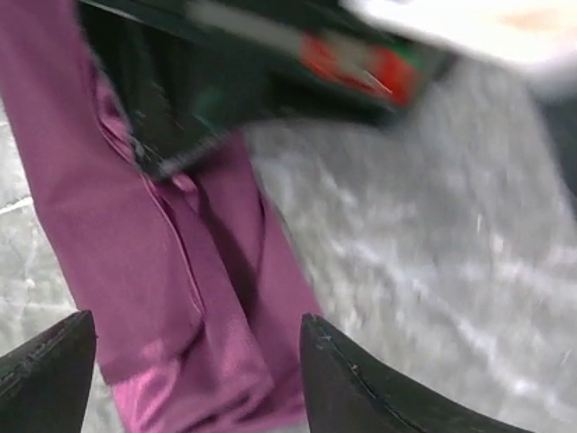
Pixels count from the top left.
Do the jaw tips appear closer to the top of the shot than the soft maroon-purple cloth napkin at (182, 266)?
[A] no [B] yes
[A]
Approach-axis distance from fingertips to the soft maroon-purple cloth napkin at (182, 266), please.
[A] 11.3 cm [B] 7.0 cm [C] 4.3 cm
[C]
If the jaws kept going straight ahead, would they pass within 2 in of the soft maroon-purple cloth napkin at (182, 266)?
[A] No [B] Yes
[B]
